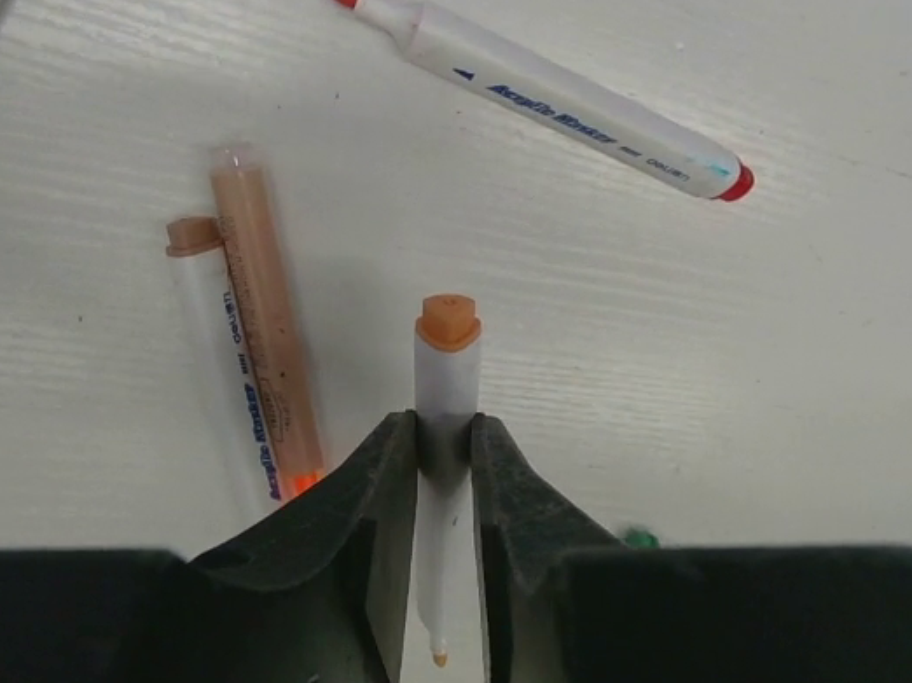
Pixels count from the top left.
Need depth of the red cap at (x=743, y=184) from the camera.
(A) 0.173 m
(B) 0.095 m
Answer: (A) 0.173 m
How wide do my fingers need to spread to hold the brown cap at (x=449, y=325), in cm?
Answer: 1.2 cm
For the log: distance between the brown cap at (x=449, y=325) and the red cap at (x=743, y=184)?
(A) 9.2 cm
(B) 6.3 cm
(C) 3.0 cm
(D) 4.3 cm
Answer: (A) 9.2 cm
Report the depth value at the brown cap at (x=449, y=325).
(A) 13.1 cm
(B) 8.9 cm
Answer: (A) 13.1 cm
